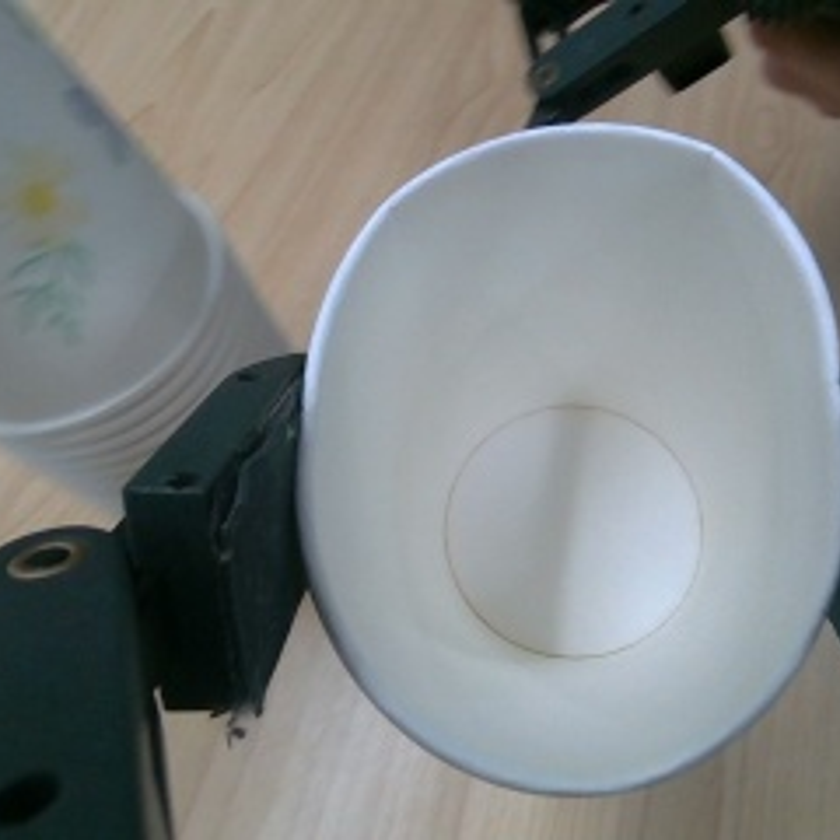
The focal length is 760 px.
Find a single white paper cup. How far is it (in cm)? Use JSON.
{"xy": [568, 456], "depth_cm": 13.8}
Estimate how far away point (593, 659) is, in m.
0.120
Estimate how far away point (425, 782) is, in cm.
20.9
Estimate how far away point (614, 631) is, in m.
0.122
